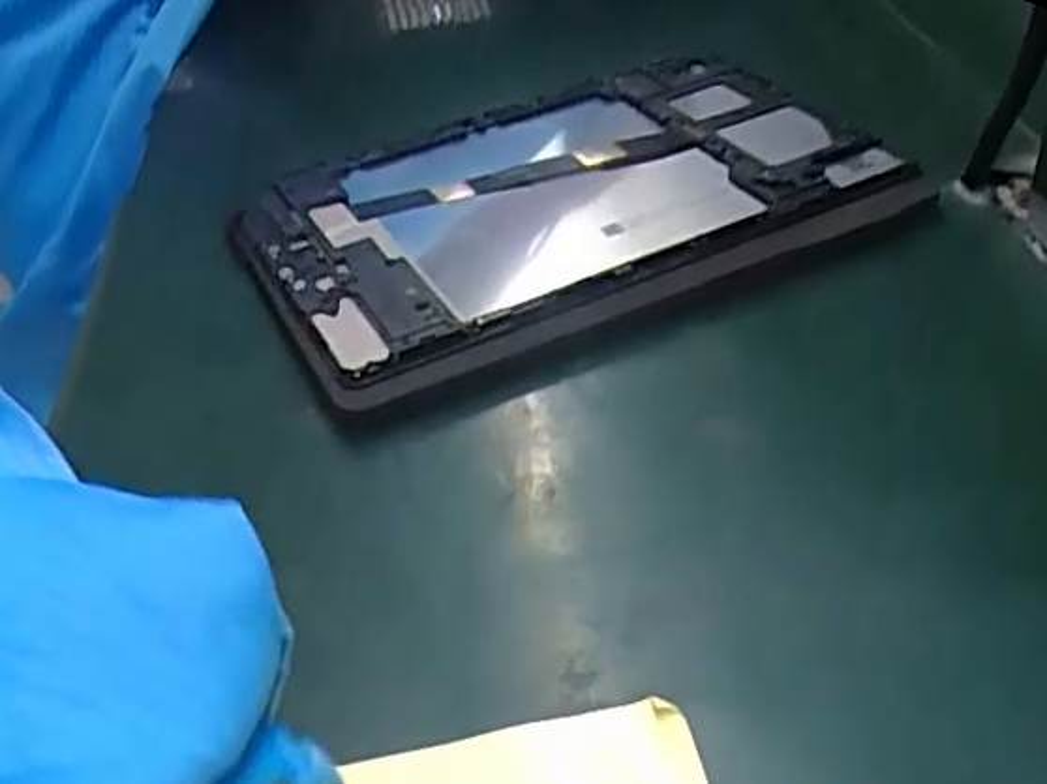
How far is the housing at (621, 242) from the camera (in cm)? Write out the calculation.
Edges: (294, 345), (872, 134)
Real size ≈ 24.7 cm
Size in pixels = √((872 − 294)² + (345 − 134)²) = 615 px
Focal length ≈ 1090 px
Distance from the camera = focal length × real size ÷ size in pixels = 1090 × 24.7 ÷ 615 = 43.8 cm
